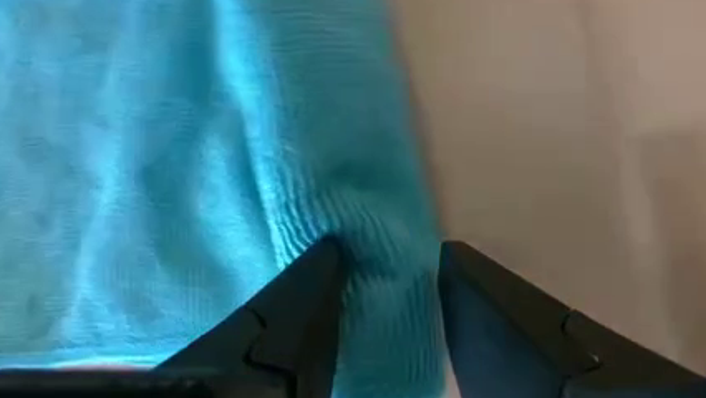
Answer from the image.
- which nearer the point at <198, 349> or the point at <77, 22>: point at <198, 349>
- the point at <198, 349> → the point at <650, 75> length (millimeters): 110
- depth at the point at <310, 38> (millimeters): 134
